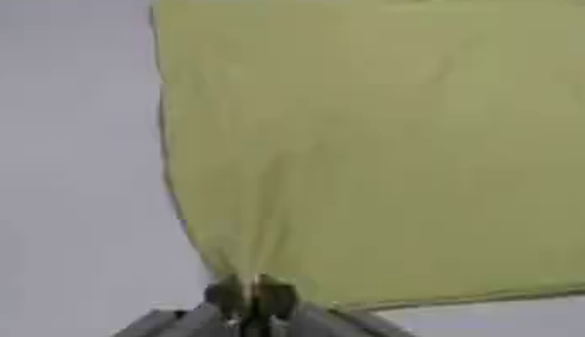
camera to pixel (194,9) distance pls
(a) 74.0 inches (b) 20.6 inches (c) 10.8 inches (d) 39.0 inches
(b) 20.6 inches
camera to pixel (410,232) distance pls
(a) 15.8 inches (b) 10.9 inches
(b) 10.9 inches
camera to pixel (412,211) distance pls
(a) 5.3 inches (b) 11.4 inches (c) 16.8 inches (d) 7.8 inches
(b) 11.4 inches
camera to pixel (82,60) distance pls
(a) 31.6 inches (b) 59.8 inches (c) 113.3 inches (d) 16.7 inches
(d) 16.7 inches
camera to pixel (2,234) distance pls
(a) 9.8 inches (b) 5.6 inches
(a) 9.8 inches
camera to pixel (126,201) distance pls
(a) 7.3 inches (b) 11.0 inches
(b) 11.0 inches
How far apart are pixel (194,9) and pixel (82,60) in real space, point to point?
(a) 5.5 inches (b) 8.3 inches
(a) 5.5 inches
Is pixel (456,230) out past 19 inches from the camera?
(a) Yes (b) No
(b) No
